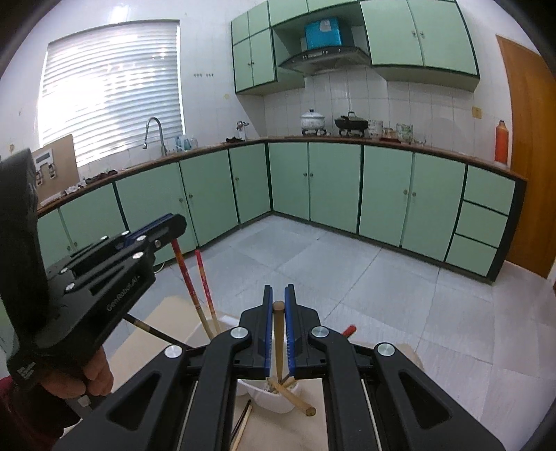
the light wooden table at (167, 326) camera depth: 392 millimeters
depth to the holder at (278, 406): 211 millimeters
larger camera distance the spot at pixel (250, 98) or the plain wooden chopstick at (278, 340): The spot at pixel (250, 98)
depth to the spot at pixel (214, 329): 264 millimeters
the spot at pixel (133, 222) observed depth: 1203 millimeters
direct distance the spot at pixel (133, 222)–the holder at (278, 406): 1425 millimeters
